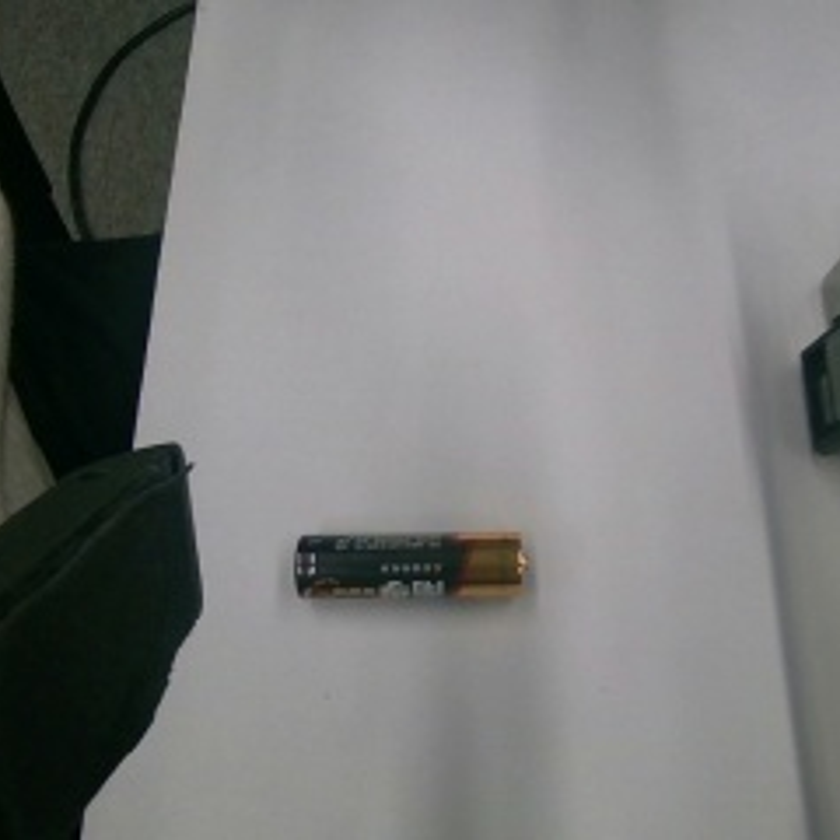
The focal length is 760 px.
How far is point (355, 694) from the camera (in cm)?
16.7
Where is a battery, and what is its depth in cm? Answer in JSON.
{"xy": [348, 565], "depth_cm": 16.3}
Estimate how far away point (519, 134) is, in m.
0.217
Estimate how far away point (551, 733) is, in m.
0.166
